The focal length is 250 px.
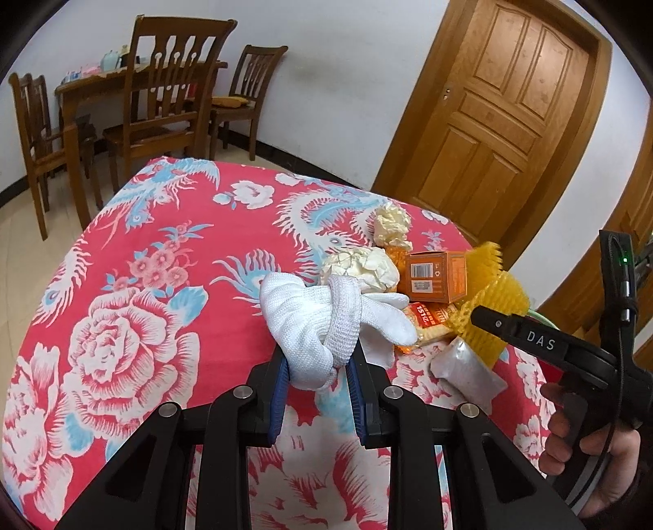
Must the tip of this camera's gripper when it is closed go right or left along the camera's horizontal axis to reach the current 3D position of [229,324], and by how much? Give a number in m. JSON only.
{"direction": "left", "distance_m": 0.066}

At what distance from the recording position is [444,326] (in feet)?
0.671

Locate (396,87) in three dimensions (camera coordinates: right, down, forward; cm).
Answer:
(41.7, -106.5, 105.4)

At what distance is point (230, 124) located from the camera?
67.09 inches

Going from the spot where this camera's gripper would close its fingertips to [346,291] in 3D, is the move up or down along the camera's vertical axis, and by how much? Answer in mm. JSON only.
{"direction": "up", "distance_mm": 29}

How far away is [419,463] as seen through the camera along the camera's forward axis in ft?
0.147

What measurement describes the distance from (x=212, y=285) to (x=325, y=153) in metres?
1.568

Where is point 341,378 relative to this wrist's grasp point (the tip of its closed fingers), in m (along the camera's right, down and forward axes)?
(0.015, 0.035, 0.037)

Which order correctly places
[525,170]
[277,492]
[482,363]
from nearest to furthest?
[277,492], [482,363], [525,170]

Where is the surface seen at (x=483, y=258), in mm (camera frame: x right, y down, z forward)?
(150, -19, 199)

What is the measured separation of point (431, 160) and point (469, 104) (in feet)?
1.534

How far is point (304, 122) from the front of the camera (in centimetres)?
145.9

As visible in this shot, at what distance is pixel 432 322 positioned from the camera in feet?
0.665

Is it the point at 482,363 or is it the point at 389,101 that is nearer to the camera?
the point at 482,363

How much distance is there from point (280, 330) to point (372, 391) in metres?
0.050

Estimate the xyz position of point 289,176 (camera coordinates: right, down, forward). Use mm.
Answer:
(-49, -162, 372)

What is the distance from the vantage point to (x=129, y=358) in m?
0.126

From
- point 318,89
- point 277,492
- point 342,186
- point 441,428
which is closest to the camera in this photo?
point 441,428

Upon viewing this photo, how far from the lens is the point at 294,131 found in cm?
152.9

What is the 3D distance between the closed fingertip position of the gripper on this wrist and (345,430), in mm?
66

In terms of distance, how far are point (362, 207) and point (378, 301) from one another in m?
0.269

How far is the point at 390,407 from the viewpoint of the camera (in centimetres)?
6.9

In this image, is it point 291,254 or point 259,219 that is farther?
point 259,219

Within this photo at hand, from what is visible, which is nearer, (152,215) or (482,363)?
(482,363)

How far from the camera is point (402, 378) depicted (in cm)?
18.1

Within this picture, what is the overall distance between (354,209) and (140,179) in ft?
1.025

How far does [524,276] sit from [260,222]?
5.083 ft
